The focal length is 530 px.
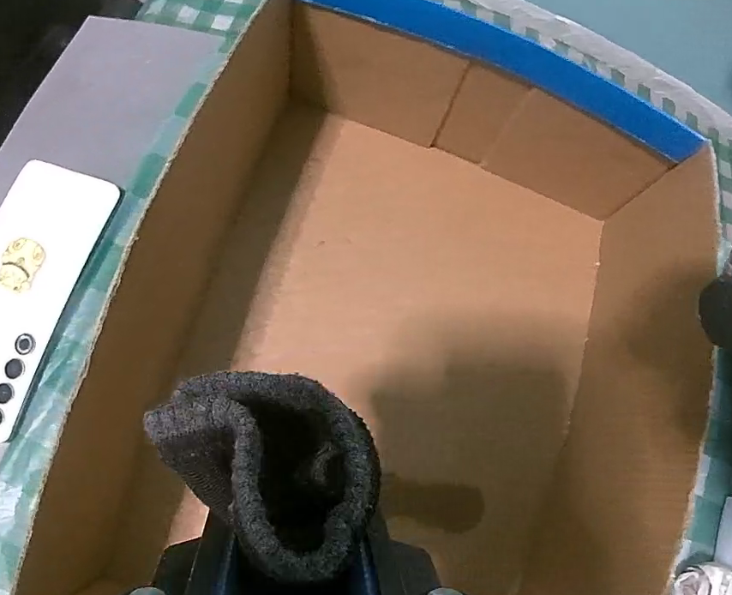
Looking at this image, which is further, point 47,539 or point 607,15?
point 607,15

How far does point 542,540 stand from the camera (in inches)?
10.02

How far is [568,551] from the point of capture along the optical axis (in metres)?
0.23

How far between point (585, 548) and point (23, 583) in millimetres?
240

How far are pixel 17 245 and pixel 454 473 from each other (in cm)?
27.8

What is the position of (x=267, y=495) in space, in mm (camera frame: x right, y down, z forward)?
(-19, 38, 95)

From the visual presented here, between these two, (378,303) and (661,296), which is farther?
(378,303)

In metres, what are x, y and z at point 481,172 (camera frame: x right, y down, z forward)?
(0.074, -0.080, 0.322)

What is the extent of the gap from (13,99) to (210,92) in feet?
3.10

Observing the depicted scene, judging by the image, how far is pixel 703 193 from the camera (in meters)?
0.22

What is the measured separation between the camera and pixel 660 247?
25.0 centimetres

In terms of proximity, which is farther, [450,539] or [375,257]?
[375,257]

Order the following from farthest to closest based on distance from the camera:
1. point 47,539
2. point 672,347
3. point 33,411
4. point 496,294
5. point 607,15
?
point 607,15 → point 496,294 → point 33,411 → point 672,347 → point 47,539

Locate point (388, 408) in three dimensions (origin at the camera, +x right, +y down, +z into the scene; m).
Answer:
(0.012, 0.057, 0.269)

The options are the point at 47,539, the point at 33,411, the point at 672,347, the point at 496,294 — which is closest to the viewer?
the point at 47,539

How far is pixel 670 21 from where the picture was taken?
69.9cm

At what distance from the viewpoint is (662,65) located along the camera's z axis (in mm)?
794

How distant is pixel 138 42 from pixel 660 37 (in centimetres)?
85.2

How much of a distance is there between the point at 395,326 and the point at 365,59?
14.5cm

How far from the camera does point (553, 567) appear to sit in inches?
9.16

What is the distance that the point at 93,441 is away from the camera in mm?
169

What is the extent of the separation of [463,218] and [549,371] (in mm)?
103

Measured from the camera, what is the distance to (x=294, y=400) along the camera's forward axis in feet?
0.32
